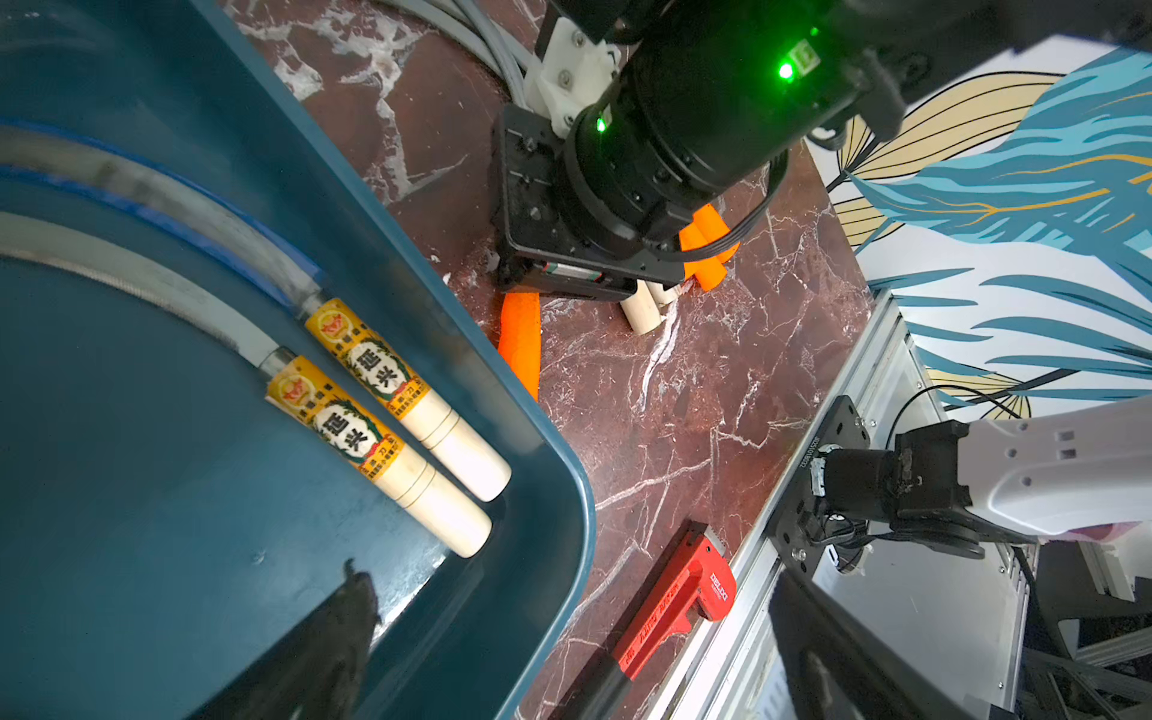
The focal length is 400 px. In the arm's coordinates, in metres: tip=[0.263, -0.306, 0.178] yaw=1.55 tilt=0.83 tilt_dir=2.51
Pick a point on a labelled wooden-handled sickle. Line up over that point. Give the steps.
Labelled wooden-handled sickle: pixel (306, 393)
Where the gripper would land: (436, 508)
Gap right in the image ≈ -0.061 m
Gap up in the image ≈ 0.052 m
Image right, in the arm's axes = (cos(yaw), sin(yaw)) = (cos(1.55), sin(1.55)) = (0.021, 1.000)
Image up, in the arm's axes = (-sin(yaw), cos(yaw)) = (-1.000, 0.021)
Move = gap right · image right + gap up · image up = -0.061 · (0.021, 1.000) + 0.052 · (-1.000, 0.021) = (-0.053, -0.060) m
New position = tip + move = (0.263, -0.306) + (-0.053, -0.060) = (0.210, -0.366) m
Length of the move = √((-0.053)² + (-0.060)²) = 0.080 m
Already lined up (within 0.02 m)? 0.080 ≥ 0.02, so no
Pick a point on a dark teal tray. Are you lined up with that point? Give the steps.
Dark teal tray: pixel (186, 521)
Where the gripper would land: (436, 508)
Gap right in the image ≈ -0.100 m
Gap up in the image ≈ 0.001 m
Image right, in the arm's axes = (cos(yaw), sin(yaw)) = (cos(1.55), sin(1.55)) = (0.021, 1.000)
Image up, in the arm's axes = (-sin(yaw), cos(yaw)) = (-1.000, 0.021)
Move = gap right · image right + gap up · image up = -0.100 · (0.021, 1.000) + 0.001 · (-1.000, 0.021) = (-0.003, -0.100) m
New position = tip + move = (0.263, -0.306) + (-0.003, -0.100) = (0.260, -0.406) m
Length of the move = √((-0.003)² + (-0.100)²) = 0.100 m
Lined up (within 0.02 m)? 0.100 ≥ 0.02, so no
